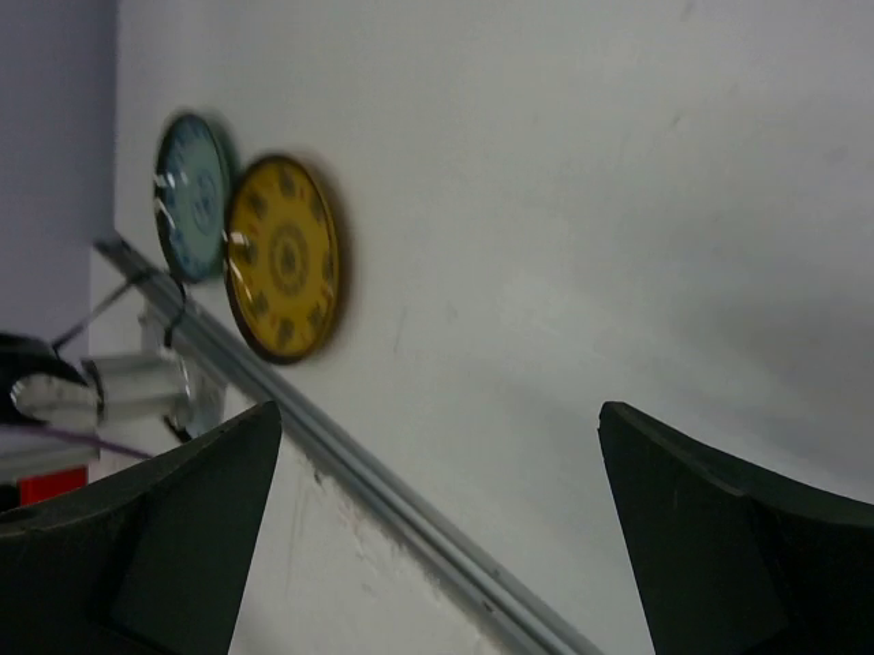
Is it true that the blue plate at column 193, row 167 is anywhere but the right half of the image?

yes

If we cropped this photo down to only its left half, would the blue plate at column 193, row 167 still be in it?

yes

